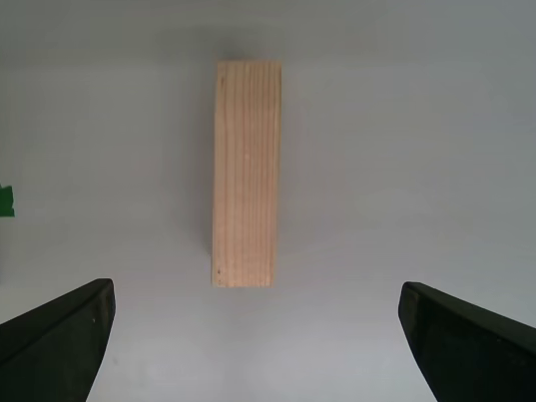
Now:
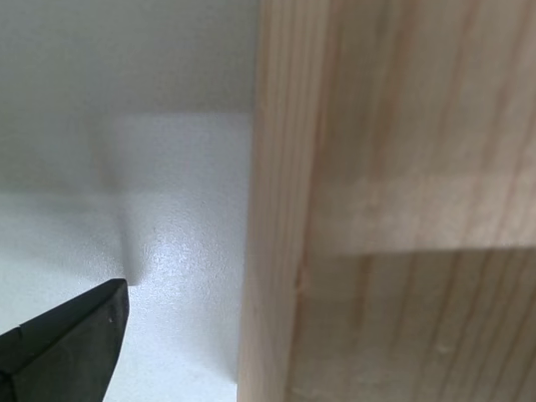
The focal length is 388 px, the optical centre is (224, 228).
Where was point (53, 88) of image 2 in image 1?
[147, 126]
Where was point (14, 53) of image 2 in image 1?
[136, 115]
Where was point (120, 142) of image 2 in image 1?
[168, 145]
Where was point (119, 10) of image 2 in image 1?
[171, 102]
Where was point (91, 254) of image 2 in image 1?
[153, 191]
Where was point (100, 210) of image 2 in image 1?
[159, 171]
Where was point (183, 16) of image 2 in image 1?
[191, 104]
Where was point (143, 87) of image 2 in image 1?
[178, 126]
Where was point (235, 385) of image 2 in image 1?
[212, 262]
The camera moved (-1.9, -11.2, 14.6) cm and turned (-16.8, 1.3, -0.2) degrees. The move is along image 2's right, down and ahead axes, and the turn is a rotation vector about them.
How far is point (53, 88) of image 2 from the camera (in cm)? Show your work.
Same point in image 1: (147, 126)
Lens distortion: small
Corrected for the turn = (147, 126) rotated by (16.8, -1.3, 0.2) degrees = (127, -11)
Shift in y = -11 - 88 = -99 px
Pixels from centre = -11 - 228 = -239 px
Depth = (focal length * move down - pixels from centre * move ahead) / shift = (388 * (-11.2) - (-239) * 14.6) / (-99) = (-4345.6 - (-3489.4)) / (-99) = -856.2 / (-99) = 8.6 cm
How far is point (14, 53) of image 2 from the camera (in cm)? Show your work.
Same point in image 1: (136, 115)
Lens distortion: small
Corrected for the turn = (136, 115) rotated by (16.8, -1.3, 0.2) degrees = (114, -26)
Shift in x = 114 - 14 = 100 px
Pixels from centre = 114 - 224 = -110 px
Depth = (focal length * move right - pixels from centre * move ahead) / shift = (388 * (-1.9) - (-110) * 14.6) / 100 = (-737.2 - (-1606)) / 100 = 868.8 / 100 = 8.7 cm
